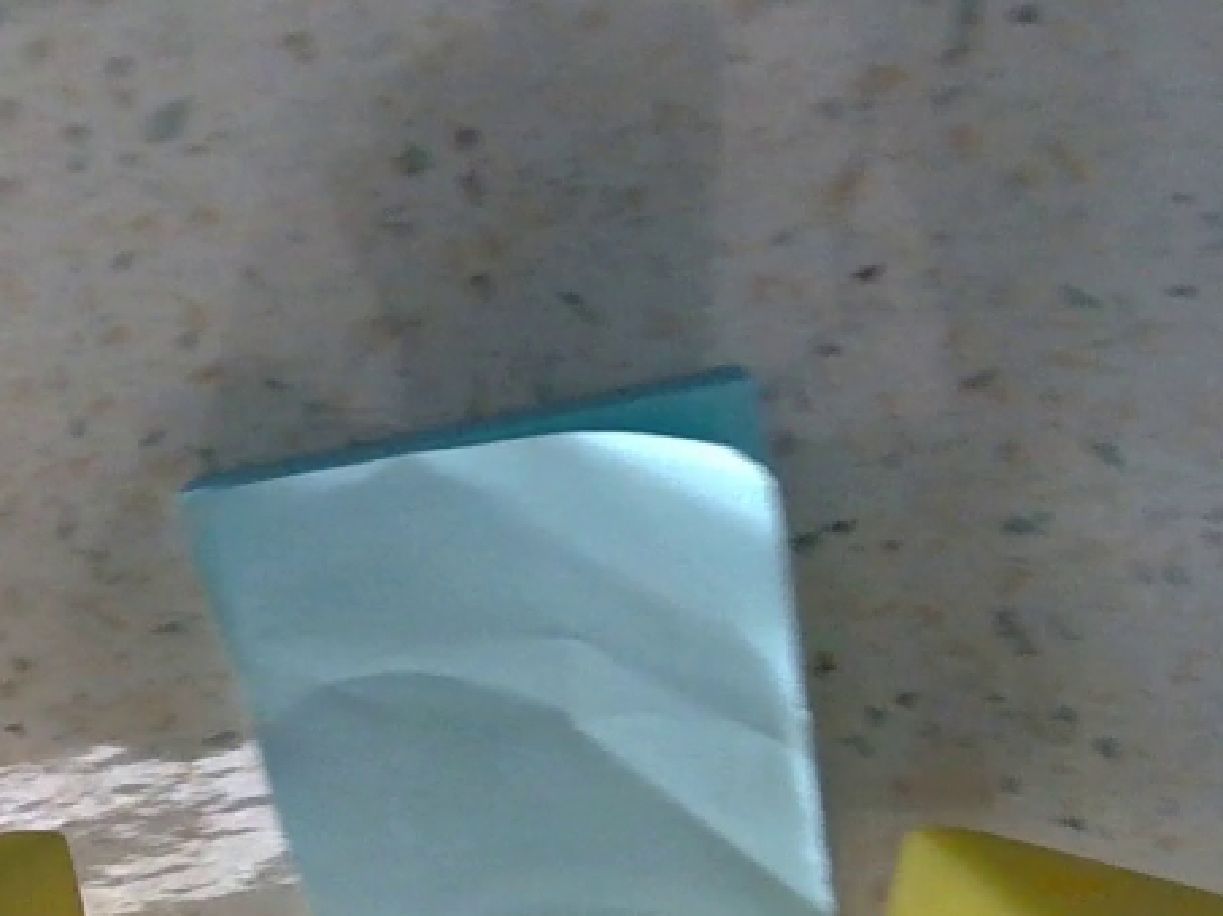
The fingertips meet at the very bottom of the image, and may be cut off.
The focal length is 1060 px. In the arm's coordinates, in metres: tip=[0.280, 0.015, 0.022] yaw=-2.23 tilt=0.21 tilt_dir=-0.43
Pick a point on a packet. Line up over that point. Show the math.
Packet: pixel (530, 755)
Where the gripper would land: (485, 826)
Error right in the picture ~ 0.005 m
Error up in the picture ~ 0.008 m
Picture right, in the arm's axes = (cos(yaw), sin(yaw)) = (cos(-2.23), sin(-2.23)) = (-0.612, -0.790)
Picture up, in the arm's axes = (-sin(yaw), cos(yaw)) = (0.790, -0.612)
Move = error right * picture right + error up * picture up = 0.005 * (-0.612, -0.790) + 0.008 * (0.790, -0.612) = (0.003, -0.009) m
New position = tip + move = (0.280, 0.015) + (0.003, -0.009) = (0.283, 0.006) m
Length of the move = sqrt(0.003**2 + (-0.009)**2) = 0.009 m
Already lined up (within 0.02 m)? 0.009 < 0.02, so yes
